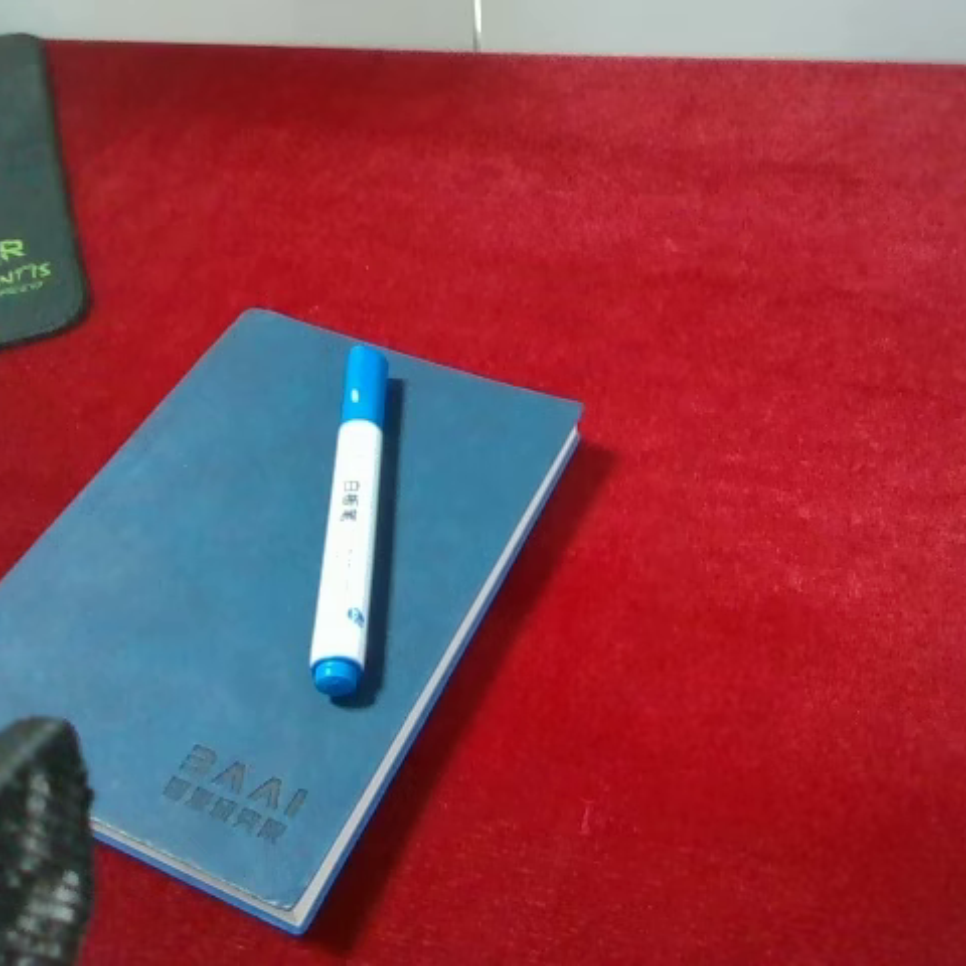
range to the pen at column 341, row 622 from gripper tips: 0.27 m.
